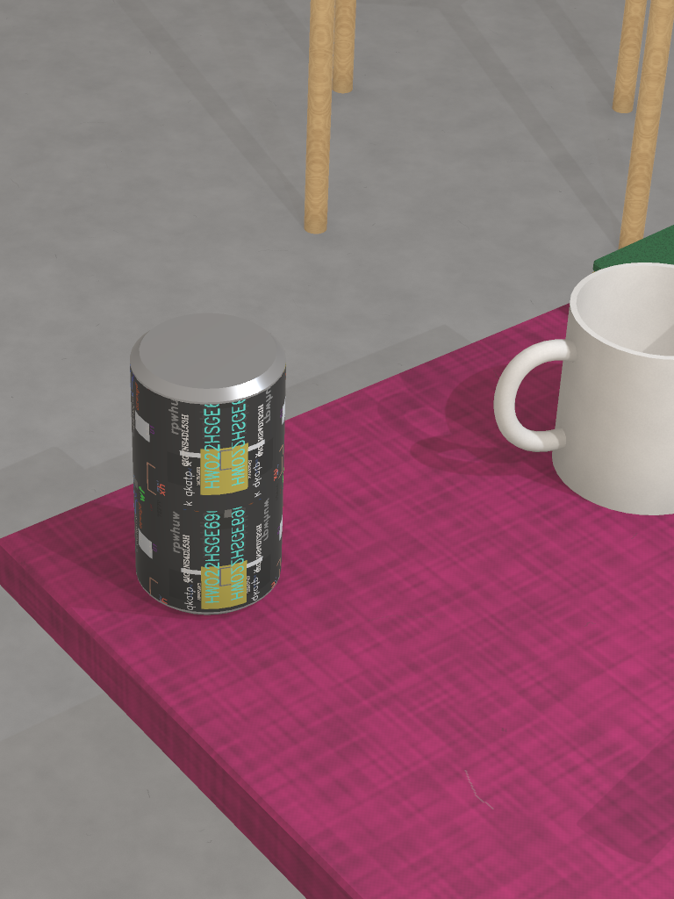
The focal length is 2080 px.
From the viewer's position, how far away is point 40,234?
2.489m

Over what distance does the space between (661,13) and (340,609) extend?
5.010ft

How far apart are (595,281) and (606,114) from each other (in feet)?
6.057

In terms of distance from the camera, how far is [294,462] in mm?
1021

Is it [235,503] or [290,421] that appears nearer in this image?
[235,503]

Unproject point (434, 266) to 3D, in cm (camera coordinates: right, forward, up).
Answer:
(11.6, 246.1, 21.6)

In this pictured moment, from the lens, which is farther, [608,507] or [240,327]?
[608,507]

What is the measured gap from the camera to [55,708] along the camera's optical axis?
1831 mm

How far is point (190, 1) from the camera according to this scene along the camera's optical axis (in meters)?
3.043

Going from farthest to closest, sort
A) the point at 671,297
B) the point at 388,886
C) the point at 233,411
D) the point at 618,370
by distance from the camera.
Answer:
the point at 671,297 > the point at 618,370 > the point at 233,411 > the point at 388,886

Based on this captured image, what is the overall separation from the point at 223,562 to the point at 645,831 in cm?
21.5

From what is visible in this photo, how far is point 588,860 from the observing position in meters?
0.816

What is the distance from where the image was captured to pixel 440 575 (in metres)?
0.954

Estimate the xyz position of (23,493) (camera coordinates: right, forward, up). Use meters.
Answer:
(-0.313, 2.079, -0.044)

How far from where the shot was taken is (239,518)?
0.893 metres

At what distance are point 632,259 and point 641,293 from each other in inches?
3.68

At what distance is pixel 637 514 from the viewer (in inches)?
39.22
